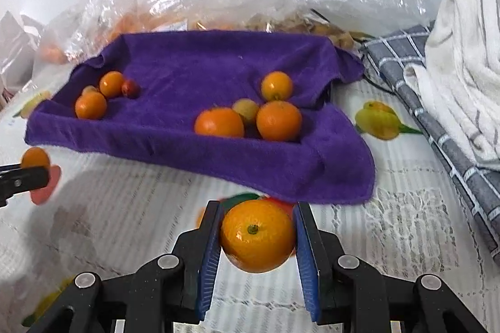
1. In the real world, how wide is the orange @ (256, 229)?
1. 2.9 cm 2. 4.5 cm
1
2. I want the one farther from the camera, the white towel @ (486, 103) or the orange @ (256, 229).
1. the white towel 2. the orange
1
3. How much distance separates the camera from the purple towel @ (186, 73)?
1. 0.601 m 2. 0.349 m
2
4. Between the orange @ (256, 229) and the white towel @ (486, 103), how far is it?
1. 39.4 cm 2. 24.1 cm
2
